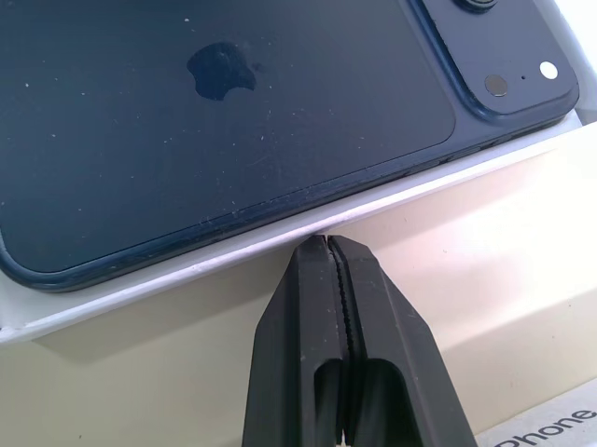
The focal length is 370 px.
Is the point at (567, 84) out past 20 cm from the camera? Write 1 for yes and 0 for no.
0
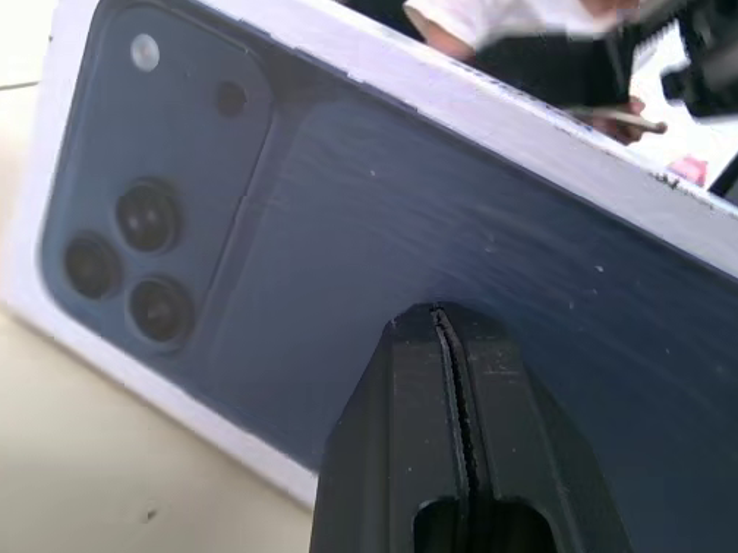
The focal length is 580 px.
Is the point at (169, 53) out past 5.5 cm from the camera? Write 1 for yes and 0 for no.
1
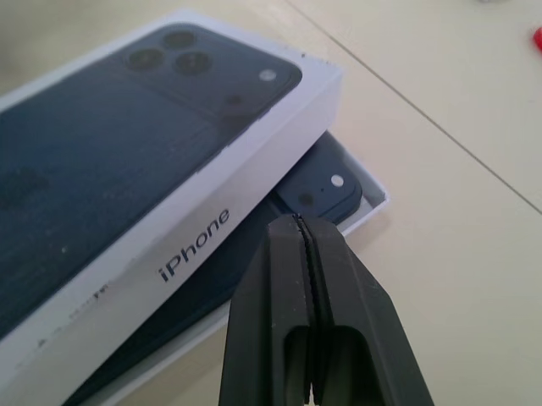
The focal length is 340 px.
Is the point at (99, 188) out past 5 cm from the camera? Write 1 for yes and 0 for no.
1
